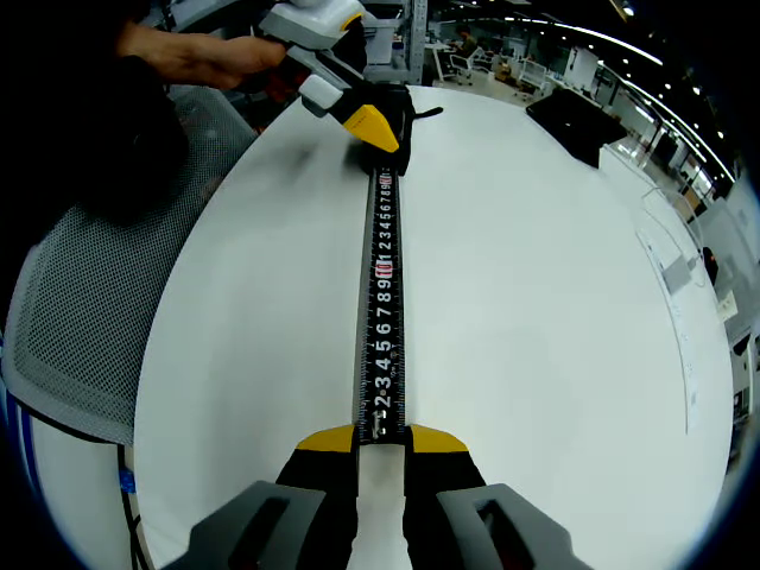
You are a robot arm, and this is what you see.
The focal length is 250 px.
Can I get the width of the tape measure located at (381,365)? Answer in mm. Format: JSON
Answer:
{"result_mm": 21}
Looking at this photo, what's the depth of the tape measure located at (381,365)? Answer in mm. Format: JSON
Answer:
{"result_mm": 124}
